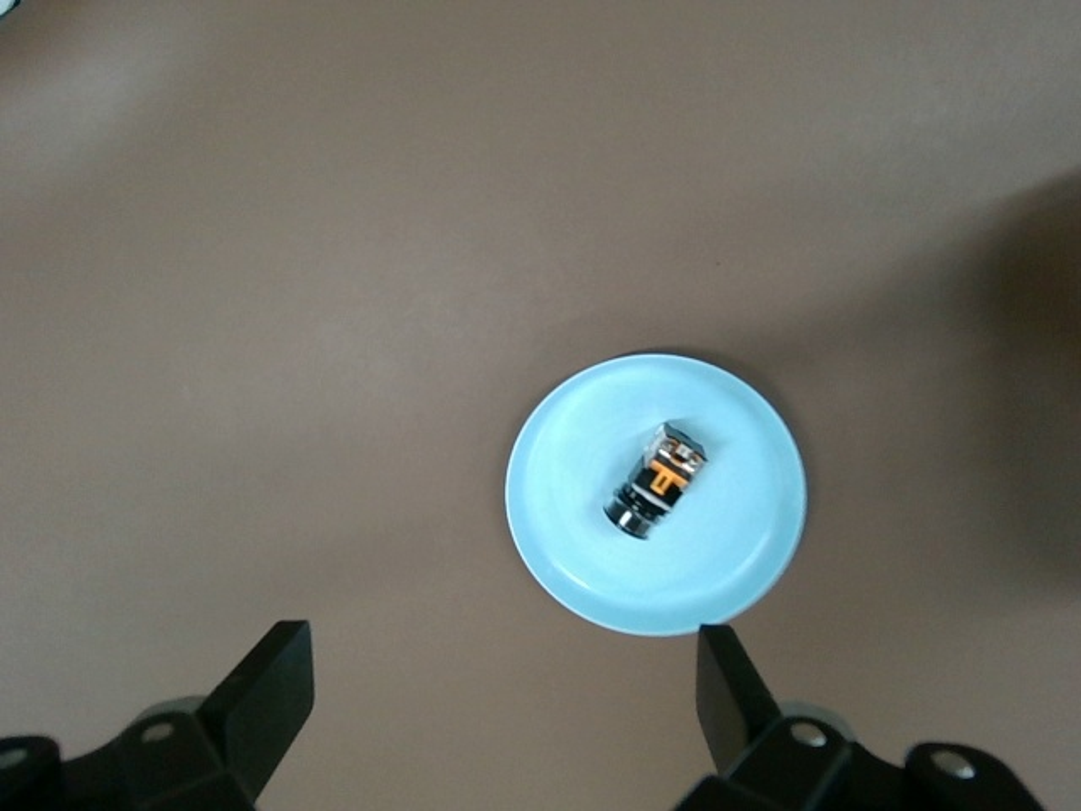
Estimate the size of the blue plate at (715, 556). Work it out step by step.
Actual size ≈ 18.8 cm
Edge pixels: (505, 495), (804, 495)
Size in the image = 804 - 505 = 299 px
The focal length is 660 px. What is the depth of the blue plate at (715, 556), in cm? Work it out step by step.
Distance from the camera = focal length × actual size / size in the image = 660 × 18.8 / 299 = 41.5 cm
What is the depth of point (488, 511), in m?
0.447
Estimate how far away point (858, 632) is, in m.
0.433
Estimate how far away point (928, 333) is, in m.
0.388
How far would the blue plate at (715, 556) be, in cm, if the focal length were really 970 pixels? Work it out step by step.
Distance from the camera = focal length × actual size / size in the image = 970 × 18.8 / 299 = 61.0 cm
